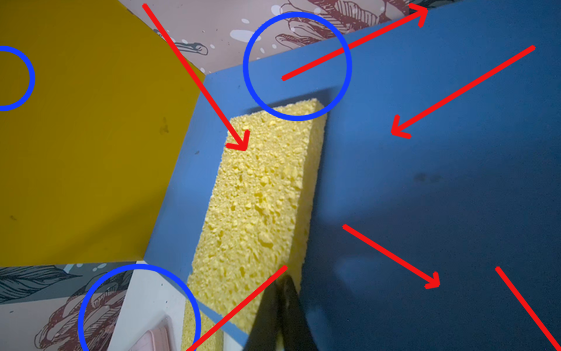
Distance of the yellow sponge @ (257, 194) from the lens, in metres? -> 0.117 meters
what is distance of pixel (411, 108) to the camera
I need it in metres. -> 0.102 meters
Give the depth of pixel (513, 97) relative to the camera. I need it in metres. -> 0.082 meters
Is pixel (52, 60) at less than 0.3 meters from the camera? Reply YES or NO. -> YES
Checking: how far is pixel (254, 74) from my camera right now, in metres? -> 0.183 meters
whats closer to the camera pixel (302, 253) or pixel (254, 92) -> pixel (302, 253)
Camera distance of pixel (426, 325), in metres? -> 0.078 meters
